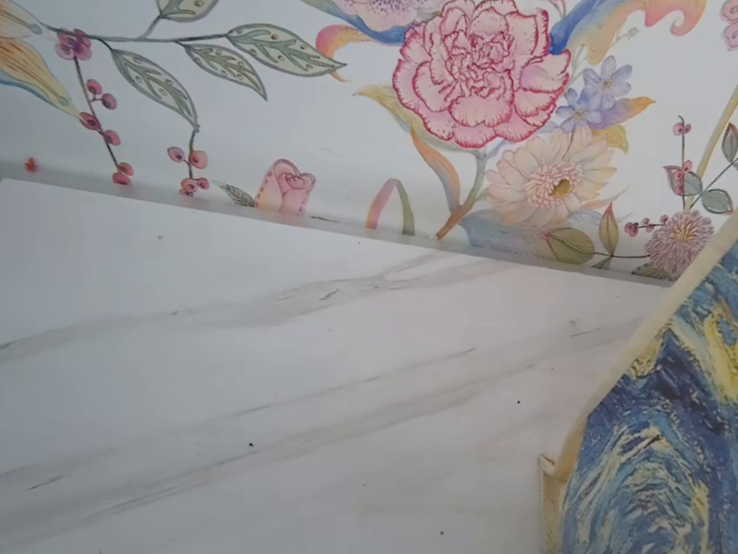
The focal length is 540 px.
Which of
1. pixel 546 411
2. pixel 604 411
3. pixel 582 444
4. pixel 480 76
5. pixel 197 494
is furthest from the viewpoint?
pixel 480 76

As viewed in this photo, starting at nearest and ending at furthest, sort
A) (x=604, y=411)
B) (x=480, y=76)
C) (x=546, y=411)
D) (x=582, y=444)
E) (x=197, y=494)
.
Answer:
(x=604, y=411)
(x=582, y=444)
(x=197, y=494)
(x=546, y=411)
(x=480, y=76)

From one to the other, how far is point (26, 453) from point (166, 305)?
132 millimetres

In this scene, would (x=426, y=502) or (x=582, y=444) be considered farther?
(x=426, y=502)

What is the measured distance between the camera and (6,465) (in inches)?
14.96

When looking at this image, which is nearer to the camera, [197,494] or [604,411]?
[604,411]

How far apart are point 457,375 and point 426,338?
1.74 inches

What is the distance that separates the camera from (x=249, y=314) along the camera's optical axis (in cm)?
48.0

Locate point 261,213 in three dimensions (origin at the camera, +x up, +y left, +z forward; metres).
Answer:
(0.055, 0.096, 0.595)

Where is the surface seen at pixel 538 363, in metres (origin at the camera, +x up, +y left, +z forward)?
(-0.074, -0.155, 0.474)

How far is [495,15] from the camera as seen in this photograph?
1.531 feet

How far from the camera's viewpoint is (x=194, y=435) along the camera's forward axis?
0.40m

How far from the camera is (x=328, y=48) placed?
50.1 cm

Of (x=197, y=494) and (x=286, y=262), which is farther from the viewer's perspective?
(x=286, y=262)

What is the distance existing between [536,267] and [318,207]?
231 millimetres

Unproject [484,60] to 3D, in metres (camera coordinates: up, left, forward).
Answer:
(0.177, -0.105, 0.491)

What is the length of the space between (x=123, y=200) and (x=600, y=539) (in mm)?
474

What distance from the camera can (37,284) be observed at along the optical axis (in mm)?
482

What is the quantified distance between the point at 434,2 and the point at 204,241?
0.27m

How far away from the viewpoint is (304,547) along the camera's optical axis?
13.77 inches

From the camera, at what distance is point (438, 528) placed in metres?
0.36

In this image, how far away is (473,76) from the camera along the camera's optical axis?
0.50 metres

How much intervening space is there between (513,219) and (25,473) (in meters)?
0.44
